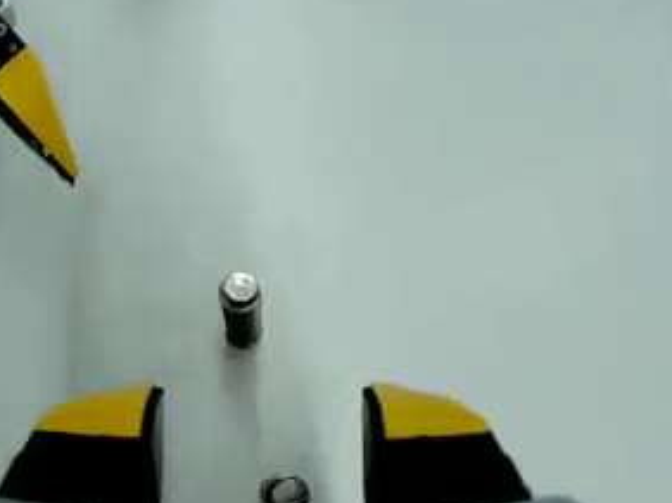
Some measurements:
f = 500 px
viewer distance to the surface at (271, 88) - 30.0 centimetres.
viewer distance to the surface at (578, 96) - 33.8 centimetres.
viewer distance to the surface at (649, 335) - 25.5 centimetres.
